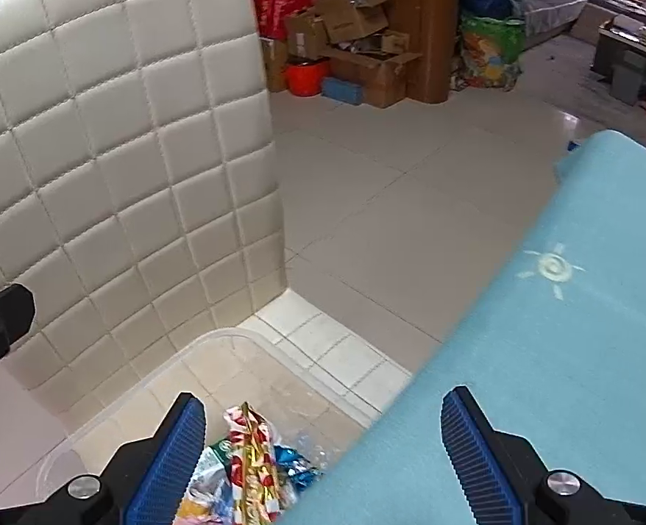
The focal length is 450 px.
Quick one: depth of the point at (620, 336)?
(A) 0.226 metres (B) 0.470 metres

(A)

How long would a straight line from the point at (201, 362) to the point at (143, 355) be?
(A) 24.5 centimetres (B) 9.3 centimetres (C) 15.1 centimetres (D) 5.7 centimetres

(C)

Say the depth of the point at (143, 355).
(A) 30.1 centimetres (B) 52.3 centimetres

(B)

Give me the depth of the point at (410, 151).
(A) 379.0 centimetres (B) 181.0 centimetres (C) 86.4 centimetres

(B)

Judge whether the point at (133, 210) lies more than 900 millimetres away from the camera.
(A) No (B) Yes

(A)

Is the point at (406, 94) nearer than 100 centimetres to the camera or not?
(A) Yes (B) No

(B)

